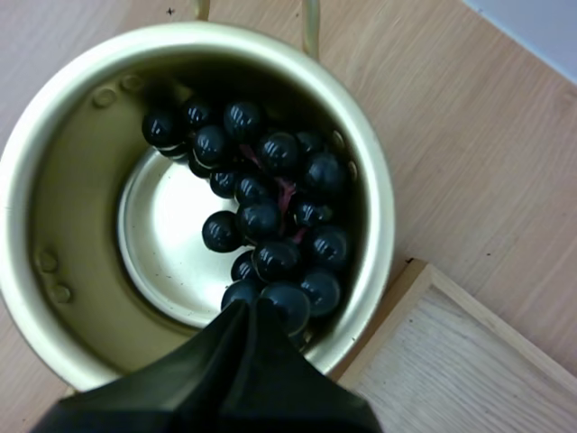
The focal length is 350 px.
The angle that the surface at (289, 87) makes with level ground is 72 deg.
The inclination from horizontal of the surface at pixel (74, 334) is 82 deg.
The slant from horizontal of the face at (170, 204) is 1 deg.
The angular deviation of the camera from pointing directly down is 3 deg.
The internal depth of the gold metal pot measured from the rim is 7.4 cm.
